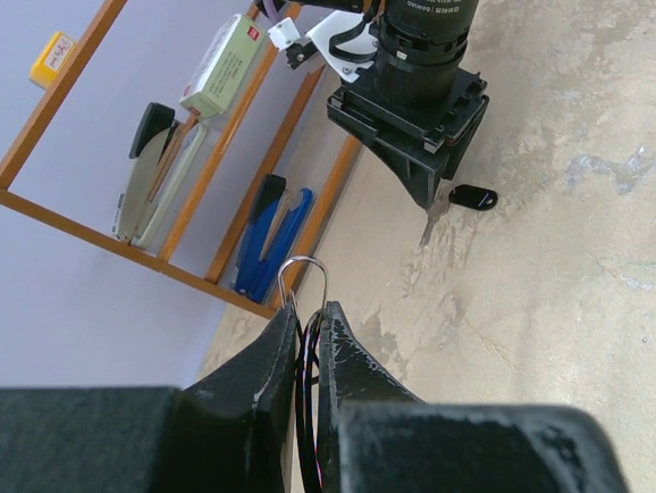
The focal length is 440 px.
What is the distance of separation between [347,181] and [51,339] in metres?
0.39

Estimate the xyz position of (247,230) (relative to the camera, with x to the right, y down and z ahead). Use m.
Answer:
(-0.095, -0.020, 0.530)

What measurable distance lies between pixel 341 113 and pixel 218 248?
0.35 metres

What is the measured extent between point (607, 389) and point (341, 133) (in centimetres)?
42.8

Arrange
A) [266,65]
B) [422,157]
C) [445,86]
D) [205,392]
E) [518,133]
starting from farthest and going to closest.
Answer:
[266,65], [518,133], [422,157], [445,86], [205,392]

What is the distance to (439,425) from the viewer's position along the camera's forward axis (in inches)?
1.31

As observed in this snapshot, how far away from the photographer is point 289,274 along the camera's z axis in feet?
1.60

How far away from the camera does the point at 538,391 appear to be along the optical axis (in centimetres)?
28.1

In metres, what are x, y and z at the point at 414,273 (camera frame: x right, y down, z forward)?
(0.078, 0.024, 0.396)

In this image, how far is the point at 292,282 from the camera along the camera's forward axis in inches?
19.64

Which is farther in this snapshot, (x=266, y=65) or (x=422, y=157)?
(x=266, y=65)

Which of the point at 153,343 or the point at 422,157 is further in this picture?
the point at 153,343

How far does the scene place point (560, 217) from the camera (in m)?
0.32

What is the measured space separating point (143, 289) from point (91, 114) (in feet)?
0.73

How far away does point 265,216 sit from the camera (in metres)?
0.52

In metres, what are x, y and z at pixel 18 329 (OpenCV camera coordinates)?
(-0.340, 0.091, 0.488)

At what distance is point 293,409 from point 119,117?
55.6cm

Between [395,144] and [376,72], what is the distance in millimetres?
54

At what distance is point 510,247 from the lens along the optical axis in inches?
13.37

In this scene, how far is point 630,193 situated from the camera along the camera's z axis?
0.29 m

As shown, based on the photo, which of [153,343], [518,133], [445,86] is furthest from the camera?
[153,343]

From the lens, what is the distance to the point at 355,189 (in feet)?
1.68

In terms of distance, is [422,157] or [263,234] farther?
[263,234]
